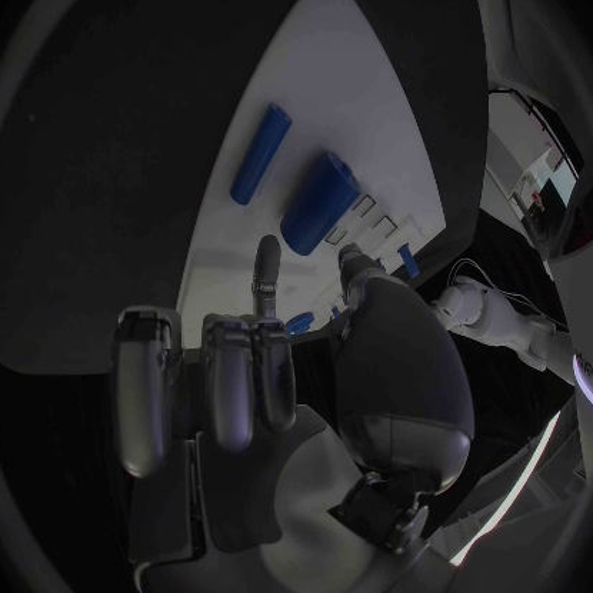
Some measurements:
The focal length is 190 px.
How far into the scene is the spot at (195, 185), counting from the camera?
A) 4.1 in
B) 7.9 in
A
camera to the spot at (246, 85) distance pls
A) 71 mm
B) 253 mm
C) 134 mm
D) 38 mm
A
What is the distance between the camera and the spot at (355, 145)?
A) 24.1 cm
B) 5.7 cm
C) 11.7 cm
C
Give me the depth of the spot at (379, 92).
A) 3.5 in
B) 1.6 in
A
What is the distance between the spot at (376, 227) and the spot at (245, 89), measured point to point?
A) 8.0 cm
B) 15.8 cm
B
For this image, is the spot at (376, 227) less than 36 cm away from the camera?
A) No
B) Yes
B
